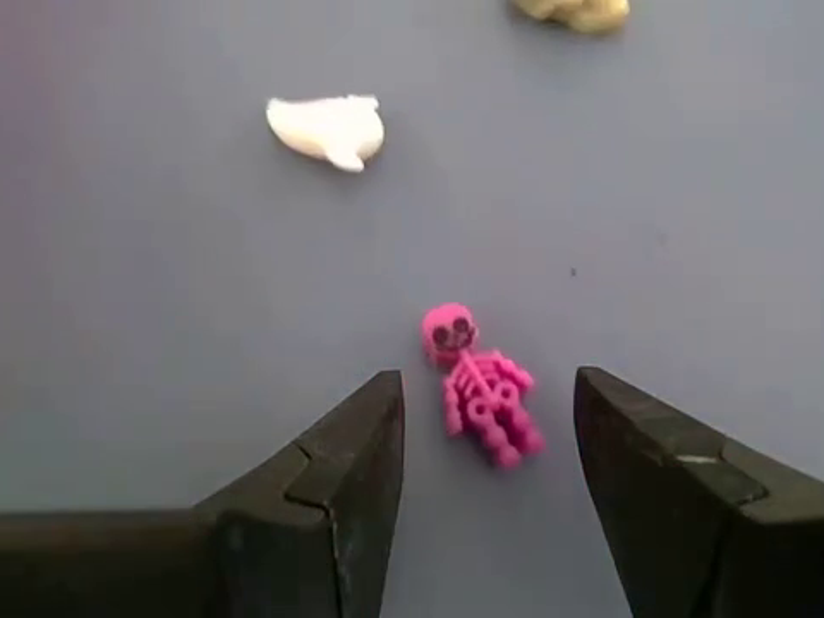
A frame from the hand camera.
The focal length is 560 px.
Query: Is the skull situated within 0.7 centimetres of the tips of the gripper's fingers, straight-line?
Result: no
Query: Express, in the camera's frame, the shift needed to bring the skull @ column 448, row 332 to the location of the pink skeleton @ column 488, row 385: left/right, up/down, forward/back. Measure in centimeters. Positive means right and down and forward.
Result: 0.8, 1.1, -0.1
